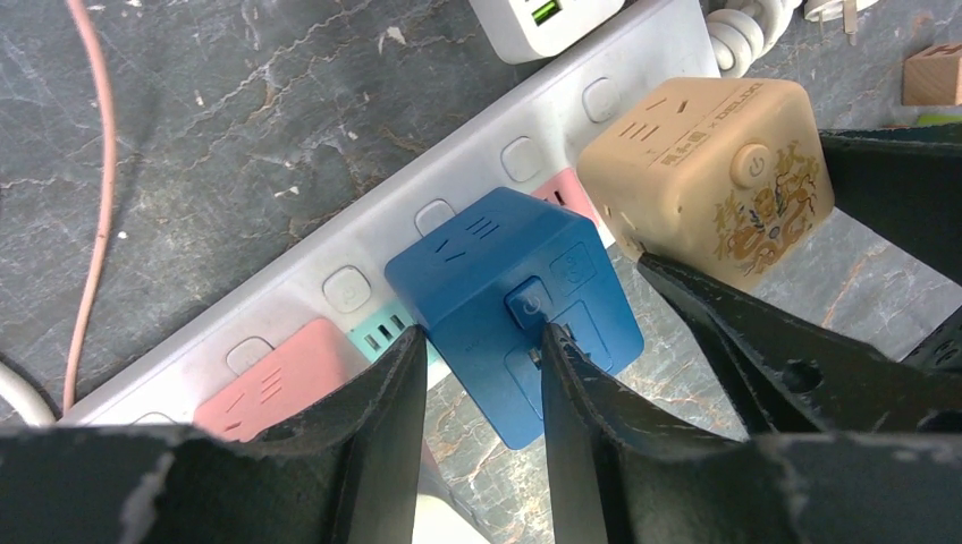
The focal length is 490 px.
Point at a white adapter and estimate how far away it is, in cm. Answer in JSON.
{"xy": [532, 27], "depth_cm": 17.9}
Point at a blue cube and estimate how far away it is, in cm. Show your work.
Location: (509, 271)
Endpoints: (447, 360), (603, 247)
Apparent size = sqrt((603 - 447)^2 + (360 - 247)^2) = 193 px
Actual size ≈ 5.7 cm
Depth = focal length * actual size / apparent size = 490 * 5.7 / 193 = 14.5 cm
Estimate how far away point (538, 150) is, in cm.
19.5
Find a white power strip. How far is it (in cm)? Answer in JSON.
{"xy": [525, 136], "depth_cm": 19.1}
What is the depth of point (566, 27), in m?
0.18
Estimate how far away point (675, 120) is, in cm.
16.0
